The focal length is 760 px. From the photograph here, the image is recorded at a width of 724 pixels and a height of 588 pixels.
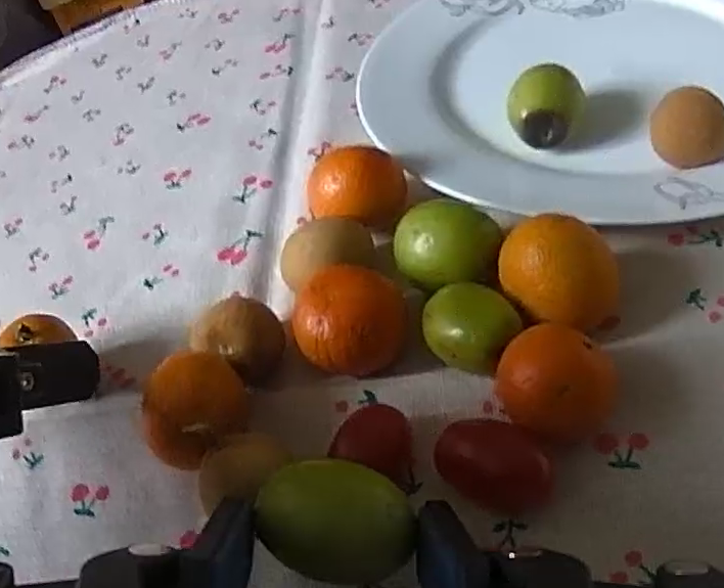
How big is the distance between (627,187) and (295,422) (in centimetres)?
12.5

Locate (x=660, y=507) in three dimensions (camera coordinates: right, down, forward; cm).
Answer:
(7.1, 5.0, 16.6)

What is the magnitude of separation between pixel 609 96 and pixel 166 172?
0.623ft

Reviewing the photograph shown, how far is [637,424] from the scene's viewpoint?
0.598ft

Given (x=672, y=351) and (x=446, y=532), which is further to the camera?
(x=672, y=351)

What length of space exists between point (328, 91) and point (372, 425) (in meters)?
0.190

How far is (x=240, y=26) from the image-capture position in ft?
1.348

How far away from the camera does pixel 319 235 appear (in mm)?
232

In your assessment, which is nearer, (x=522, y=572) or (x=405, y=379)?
(x=522, y=572)

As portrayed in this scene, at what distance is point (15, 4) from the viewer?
1.906 feet

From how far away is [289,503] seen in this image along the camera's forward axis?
0.436 ft

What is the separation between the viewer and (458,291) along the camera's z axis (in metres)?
0.205

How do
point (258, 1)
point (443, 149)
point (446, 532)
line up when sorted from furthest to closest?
point (258, 1) → point (443, 149) → point (446, 532)

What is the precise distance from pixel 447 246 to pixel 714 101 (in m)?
0.104

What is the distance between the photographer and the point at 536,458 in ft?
0.551

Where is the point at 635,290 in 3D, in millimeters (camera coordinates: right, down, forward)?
(80, -2, 212)

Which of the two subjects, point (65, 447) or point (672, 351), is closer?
point (672, 351)

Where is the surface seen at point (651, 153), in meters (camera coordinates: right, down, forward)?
(0.101, -0.049, 0.248)

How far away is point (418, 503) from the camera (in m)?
0.184

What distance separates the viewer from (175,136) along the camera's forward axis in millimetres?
345

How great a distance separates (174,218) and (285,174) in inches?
1.90

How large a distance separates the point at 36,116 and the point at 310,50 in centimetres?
17.2

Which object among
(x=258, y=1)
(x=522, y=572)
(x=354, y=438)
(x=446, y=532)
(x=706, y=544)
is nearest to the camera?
(x=522, y=572)
